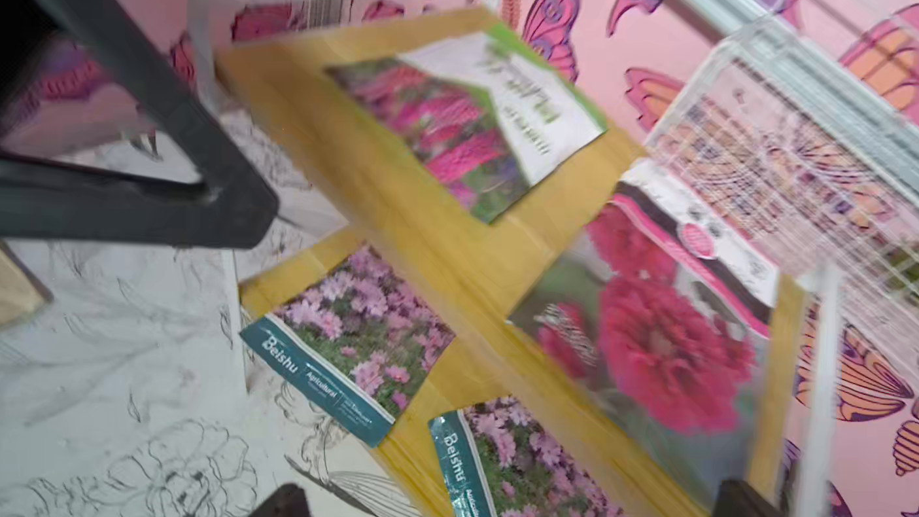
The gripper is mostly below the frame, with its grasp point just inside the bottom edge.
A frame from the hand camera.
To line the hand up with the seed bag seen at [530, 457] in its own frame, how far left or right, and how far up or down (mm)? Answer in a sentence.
Move the gripper 11 mm to the right and 175 mm down.
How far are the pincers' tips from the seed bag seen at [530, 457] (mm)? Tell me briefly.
Distance is 240 mm.
